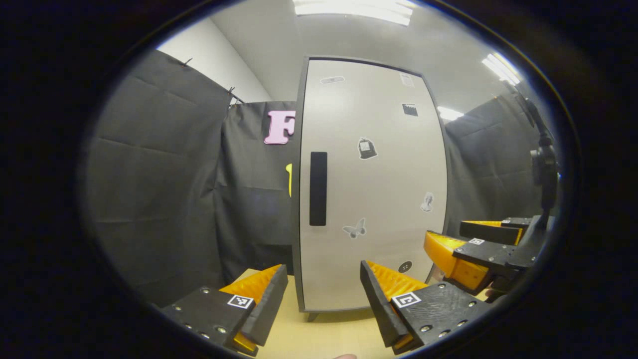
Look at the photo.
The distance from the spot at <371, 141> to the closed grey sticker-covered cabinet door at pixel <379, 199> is 14.2 cm.
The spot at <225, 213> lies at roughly 79.4 cm from the camera.
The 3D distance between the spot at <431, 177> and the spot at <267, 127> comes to 92.8 cm.
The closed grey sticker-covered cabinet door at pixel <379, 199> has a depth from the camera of 31.6 cm.
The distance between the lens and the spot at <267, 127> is 91.3 cm.
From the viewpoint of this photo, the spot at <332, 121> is 32.3 cm away.
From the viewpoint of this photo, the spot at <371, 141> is 32.2 cm away.
